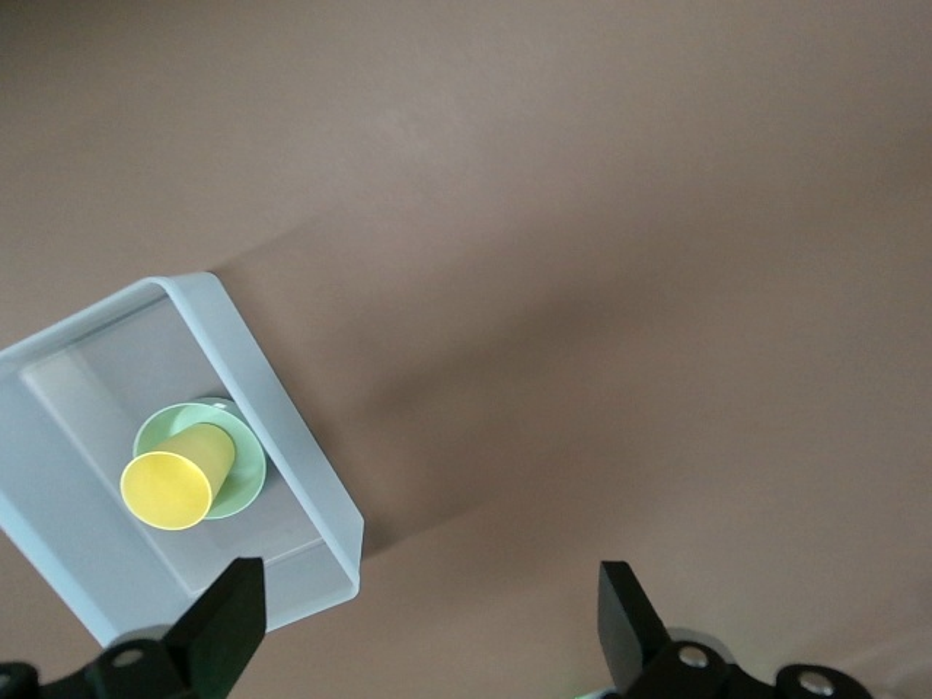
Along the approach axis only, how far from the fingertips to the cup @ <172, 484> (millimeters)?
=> about 303 mm
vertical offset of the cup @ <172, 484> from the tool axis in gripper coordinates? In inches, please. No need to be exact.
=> down 3 in
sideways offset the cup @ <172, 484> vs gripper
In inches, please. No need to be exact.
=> left 10 in
